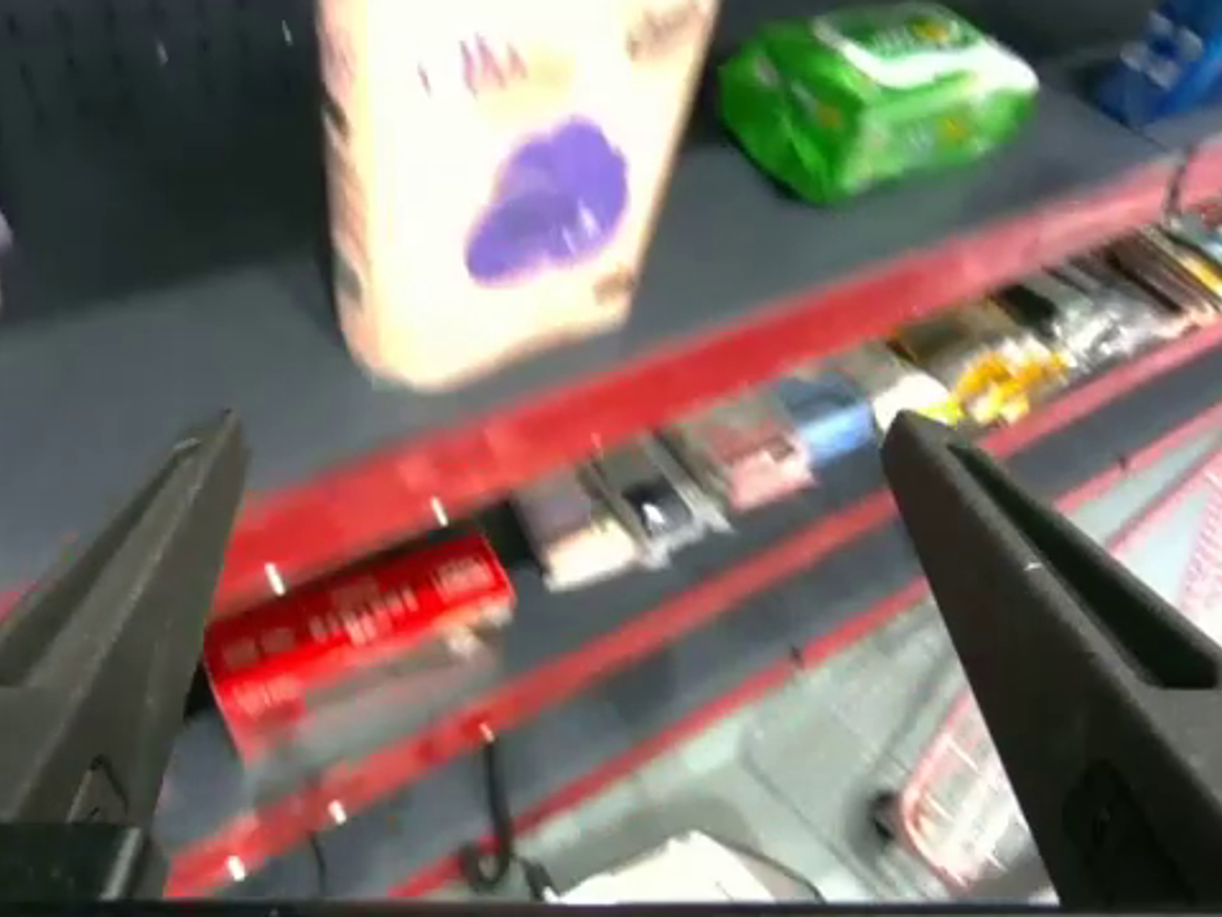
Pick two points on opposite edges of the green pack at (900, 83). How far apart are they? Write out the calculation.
Physical span ≈ 19.0 cm
Edges: (733, 133), (1008, 51)
Apparent span = √((1008 - 733)² + (133 - 51)²) = 287 px
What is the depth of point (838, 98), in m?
0.50
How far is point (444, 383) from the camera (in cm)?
39.6
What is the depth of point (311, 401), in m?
0.38
